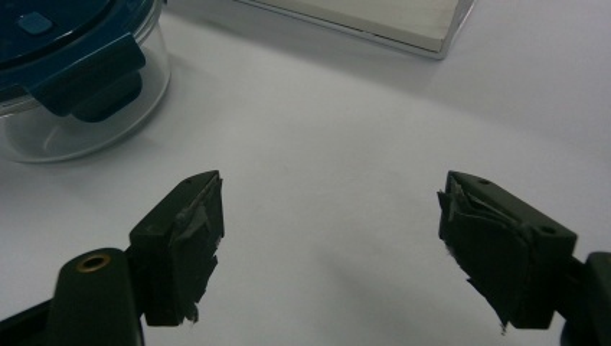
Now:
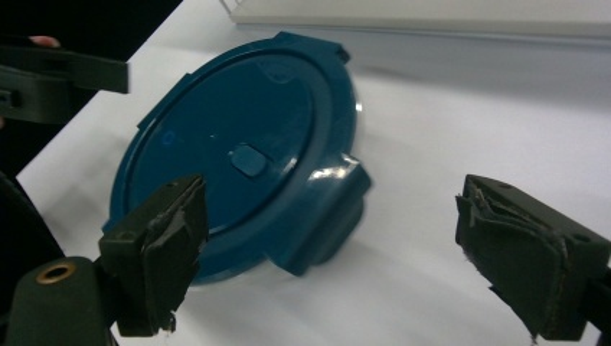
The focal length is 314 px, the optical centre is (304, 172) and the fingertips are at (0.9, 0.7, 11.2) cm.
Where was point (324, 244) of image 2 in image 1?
[89, 98]
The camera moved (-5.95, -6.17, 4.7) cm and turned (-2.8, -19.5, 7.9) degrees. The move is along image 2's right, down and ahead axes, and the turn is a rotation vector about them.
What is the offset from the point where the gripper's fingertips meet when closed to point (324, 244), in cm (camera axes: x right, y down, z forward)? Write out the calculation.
Match in image 1: (89, 98)
Lens distortion: small
Without the rotation = (89, 98) rotated by (2.8, 19.5, -7.9) degrees = (211, 113)
Disparity in y = 113 - 244 = -131 px
Pixels from centre = 113 - 172 = -59 px
Depth = (focal length * move down - pixels from centre * move ahead) / disparity = (314 * (-6.17) - (-59) * 4.7) / (-131) = (-1937.38 - (-277.3)) / (-131) = -1660.08 / (-131) = 12.7 cm
Right of the camera = (x - centre x) * depth / focal length = (324 - 304) * 12.7 / 314 = 0.8 cm
Down from the camera = (y - centre y) * depth / focal length = (244 - 172) * 12.7 / 314 = 2.9 cm
Offset = (right, down, depth) - fingertips = (0.8, 2.9, 12.7) - (0.9, 0.7, 11.2) = (-0.1, 2.2, 1.5) cm
Would closing now pinch that exact spot? no
